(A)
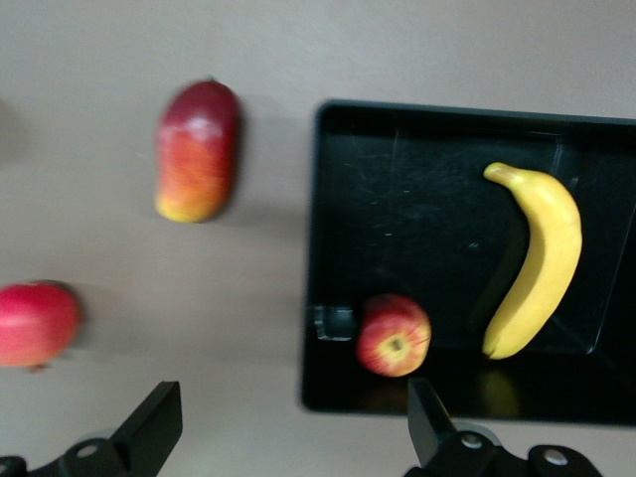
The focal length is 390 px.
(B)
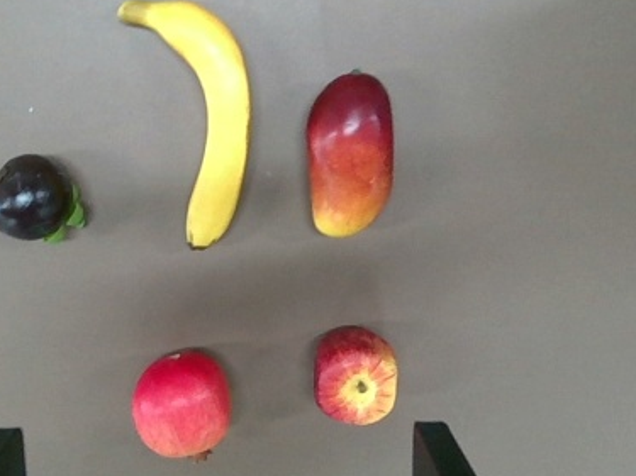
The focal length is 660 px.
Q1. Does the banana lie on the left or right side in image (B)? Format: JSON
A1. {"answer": "left"}

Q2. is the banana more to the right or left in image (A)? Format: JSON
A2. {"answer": "right"}

